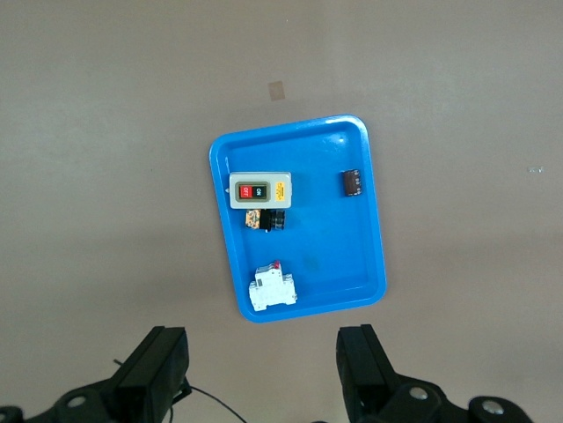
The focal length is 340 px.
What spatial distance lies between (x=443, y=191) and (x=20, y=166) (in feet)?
2.443

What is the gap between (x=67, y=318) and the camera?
635mm

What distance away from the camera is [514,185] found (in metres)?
0.604

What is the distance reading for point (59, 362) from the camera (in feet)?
2.130

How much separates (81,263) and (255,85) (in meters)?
0.446

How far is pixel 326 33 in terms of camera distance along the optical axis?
0.559m

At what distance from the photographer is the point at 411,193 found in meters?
0.605

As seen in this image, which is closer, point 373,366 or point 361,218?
point 373,366

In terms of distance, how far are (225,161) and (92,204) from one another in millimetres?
251

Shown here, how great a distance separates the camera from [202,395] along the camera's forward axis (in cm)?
66.4

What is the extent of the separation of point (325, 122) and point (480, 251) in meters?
0.372

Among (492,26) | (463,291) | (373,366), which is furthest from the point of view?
(463,291)

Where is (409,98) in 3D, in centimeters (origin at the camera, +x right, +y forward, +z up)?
(21.3, 57.8, 19.9)

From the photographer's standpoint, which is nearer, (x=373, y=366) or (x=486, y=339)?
(x=373, y=366)

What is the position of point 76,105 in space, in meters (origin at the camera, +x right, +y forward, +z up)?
(-0.353, 0.573, 0.186)

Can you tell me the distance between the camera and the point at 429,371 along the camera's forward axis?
663 millimetres

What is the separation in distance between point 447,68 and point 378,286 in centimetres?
39.0

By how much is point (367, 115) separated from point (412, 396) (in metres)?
0.512

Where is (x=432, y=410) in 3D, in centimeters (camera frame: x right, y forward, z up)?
(5.9, 13.5, -7.8)

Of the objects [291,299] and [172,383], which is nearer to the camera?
[172,383]

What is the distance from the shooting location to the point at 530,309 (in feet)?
2.112

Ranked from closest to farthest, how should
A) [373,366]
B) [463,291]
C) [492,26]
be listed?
[373,366] < [492,26] < [463,291]

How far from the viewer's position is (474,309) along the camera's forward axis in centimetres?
64.2
